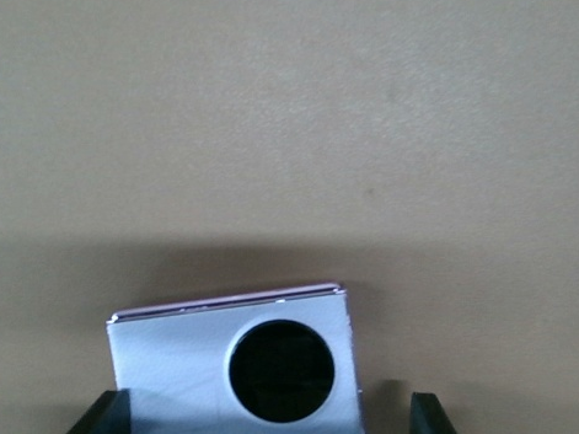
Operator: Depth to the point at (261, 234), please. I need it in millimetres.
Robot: About 157 millimetres from the camera.
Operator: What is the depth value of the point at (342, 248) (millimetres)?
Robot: 156 millimetres from the camera.
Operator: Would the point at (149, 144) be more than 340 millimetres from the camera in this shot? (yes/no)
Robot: no
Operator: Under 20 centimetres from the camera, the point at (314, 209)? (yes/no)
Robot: yes
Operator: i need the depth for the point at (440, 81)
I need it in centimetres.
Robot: Its depth is about 15.3 centimetres.
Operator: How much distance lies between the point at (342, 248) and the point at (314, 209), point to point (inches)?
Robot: Somewhere around 0.6 inches.
